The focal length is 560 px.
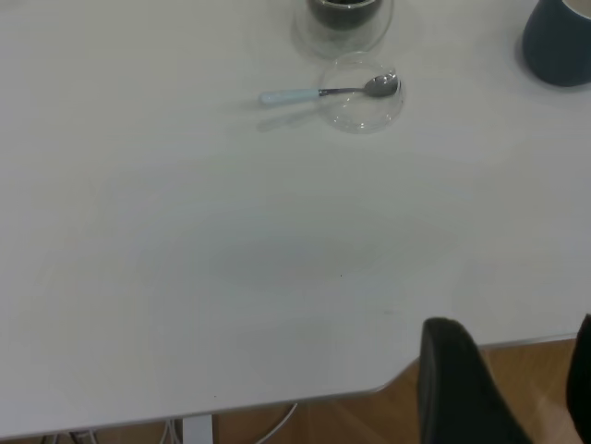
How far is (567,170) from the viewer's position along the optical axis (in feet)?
1.78

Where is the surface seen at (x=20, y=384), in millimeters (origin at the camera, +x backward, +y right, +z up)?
(-470, -231, -128)

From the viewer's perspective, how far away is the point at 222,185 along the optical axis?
0.54m

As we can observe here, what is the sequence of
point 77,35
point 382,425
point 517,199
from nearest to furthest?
point 517,199 < point 77,35 < point 382,425

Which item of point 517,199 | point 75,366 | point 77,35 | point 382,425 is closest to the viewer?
point 75,366

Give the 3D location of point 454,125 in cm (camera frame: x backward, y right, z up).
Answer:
(-56.3, 15.2, 10.3)

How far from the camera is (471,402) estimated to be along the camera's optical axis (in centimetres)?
8.9

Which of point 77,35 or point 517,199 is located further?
point 77,35

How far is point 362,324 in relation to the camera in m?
0.48

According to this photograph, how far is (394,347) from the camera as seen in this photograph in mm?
477

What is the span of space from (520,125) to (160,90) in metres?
0.36

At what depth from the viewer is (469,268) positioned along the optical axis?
50.4 cm

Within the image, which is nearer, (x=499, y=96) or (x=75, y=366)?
(x=75, y=366)

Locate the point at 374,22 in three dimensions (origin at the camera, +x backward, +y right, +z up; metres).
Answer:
(-0.575, 0.073, 0.208)

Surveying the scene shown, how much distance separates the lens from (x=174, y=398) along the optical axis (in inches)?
18.23

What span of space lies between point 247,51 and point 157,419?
14.86 inches

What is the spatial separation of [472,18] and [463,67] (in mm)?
67

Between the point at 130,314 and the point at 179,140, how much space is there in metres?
0.18

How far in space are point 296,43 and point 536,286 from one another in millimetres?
344

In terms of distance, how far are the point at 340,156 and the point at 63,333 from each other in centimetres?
29.6

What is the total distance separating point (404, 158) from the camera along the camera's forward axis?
549 mm

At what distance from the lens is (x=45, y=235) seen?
522mm

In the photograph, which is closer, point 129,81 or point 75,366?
point 75,366
